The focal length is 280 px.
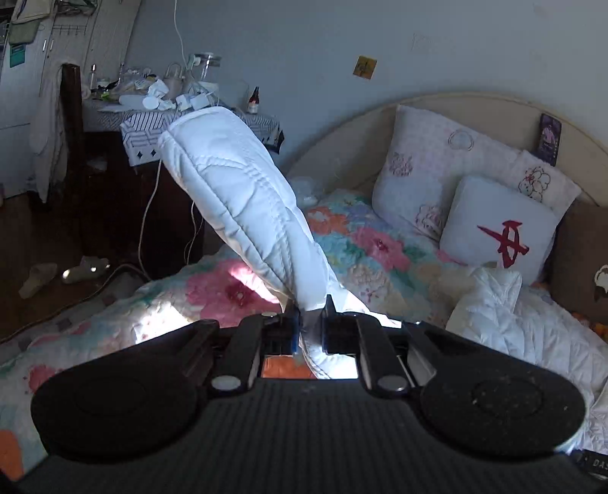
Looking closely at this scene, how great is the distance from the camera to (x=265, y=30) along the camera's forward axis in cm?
91.4

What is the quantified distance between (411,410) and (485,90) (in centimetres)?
97.3

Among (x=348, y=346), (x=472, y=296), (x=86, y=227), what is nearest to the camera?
(x=348, y=346)

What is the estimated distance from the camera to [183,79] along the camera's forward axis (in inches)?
29.87

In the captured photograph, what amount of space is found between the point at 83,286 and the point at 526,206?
5.161 feet

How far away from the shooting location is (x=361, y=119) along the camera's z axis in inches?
34.60

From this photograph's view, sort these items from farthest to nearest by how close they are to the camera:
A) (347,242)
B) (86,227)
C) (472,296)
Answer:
1. (86,227)
2. (347,242)
3. (472,296)

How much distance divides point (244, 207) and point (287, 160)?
0.983 meters

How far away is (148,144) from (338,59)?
69.4cm

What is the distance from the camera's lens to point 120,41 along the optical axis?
93.1 cm

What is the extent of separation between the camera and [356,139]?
90.4 centimetres

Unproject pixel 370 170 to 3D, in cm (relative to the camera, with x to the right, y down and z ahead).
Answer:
(20.5, -22.4, 90.5)

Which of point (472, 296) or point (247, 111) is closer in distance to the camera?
point (472, 296)

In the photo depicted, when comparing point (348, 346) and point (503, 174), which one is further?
point (503, 174)

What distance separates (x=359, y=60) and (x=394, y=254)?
0.692m

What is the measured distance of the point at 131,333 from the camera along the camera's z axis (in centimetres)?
26.7

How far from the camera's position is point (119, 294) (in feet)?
2.962

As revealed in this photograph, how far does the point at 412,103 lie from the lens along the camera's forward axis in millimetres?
781

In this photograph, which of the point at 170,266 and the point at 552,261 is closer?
the point at 552,261

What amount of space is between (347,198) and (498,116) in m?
0.553

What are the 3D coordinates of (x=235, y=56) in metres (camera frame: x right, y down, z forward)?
(-0.301, -0.754, 0.984)

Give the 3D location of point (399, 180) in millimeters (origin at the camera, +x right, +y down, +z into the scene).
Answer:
(256, -161, 755)

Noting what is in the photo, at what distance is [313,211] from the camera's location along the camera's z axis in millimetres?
710
